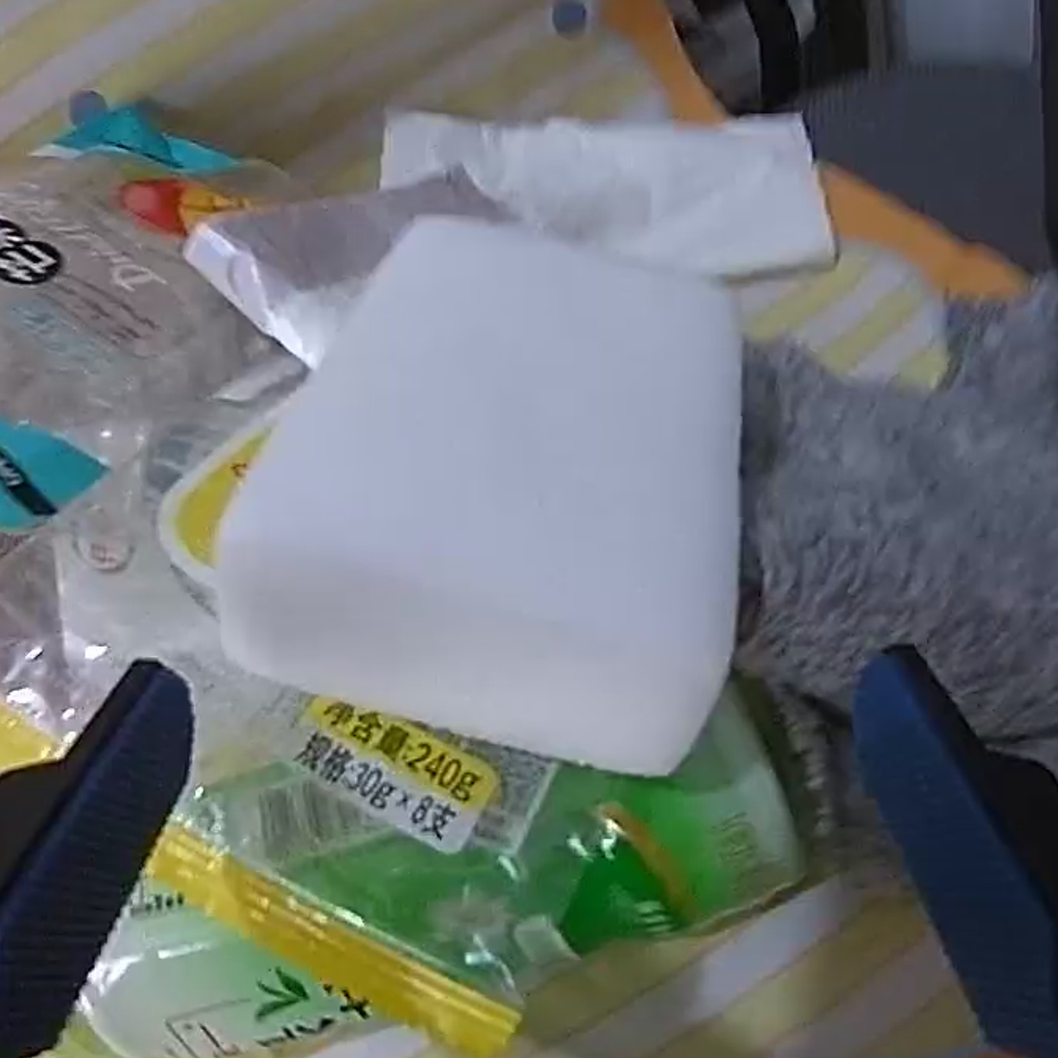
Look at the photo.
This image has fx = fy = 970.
After a horizontal mirror of the image, is the white tissue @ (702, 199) found to the right or left of the white foam block @ (484, 527)?
A. right
B. left
Answer: B. left
Which side of the photo is the white tissue on, left or right?
A. right
B. left
Answer: A. right
If a ripple spread out evenly in all directions from the camera, which object would it pass first, the white foam block @ (484, 527) or the white tissue?
A. the white tissue
B. the white foam block
Answer: B. the white foam block
Someone directly behind the camera, looking where it looks, wants to face the grey fuzzy cloth @ (1000, 527). Should they turn left or right?
A. right
B. left
Answer: A. right
Someone ordered these by distance from the lens, farthest first: the white tissue, then the white foam block @ (484, 527). Is that wrong or correct?
A. correct
B. wrong
Answer: A. correct
When handing tools across in bottom-to-top image order, which of the white foam block @ (484, 527) or the white tissue passes over first?
A. the white tissue
B. the white foam block
Answer: B. the white foam block
